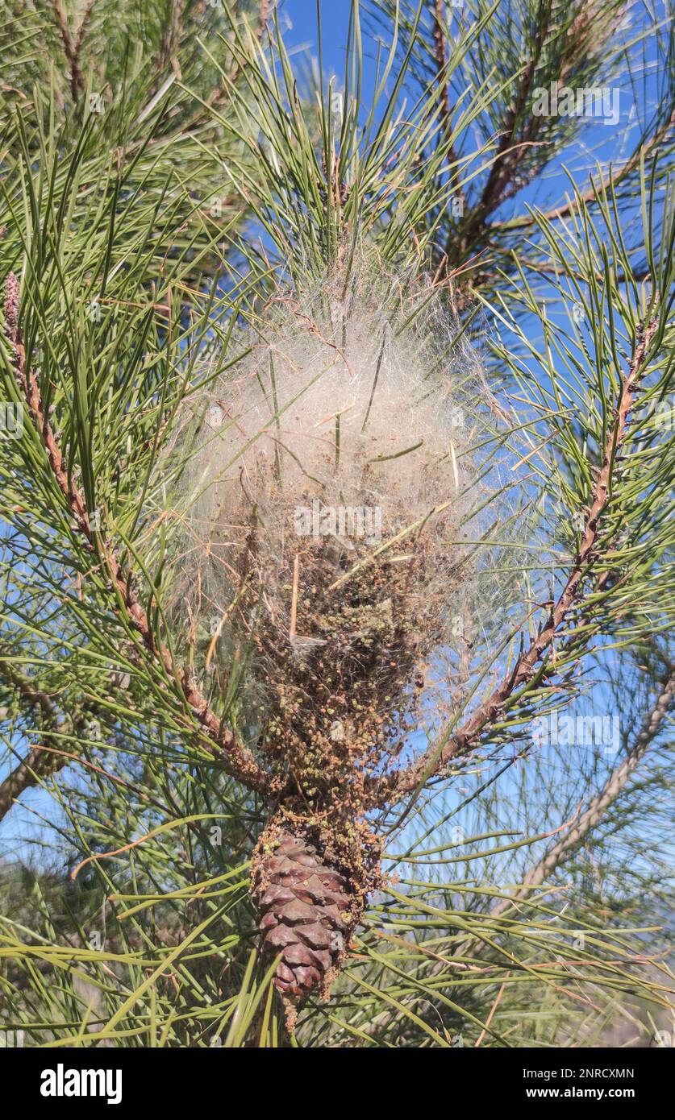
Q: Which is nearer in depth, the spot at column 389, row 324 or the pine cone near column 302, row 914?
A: the pine cone near column 302, row 914
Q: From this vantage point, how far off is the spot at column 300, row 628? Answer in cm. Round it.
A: 55 centimeters
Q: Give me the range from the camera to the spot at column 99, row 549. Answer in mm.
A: 546 millimeters
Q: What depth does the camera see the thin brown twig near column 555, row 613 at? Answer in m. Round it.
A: 0.60 meters
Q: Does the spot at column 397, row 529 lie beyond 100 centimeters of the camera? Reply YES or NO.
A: NO
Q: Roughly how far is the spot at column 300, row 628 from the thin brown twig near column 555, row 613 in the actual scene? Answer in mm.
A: 129 millimeters
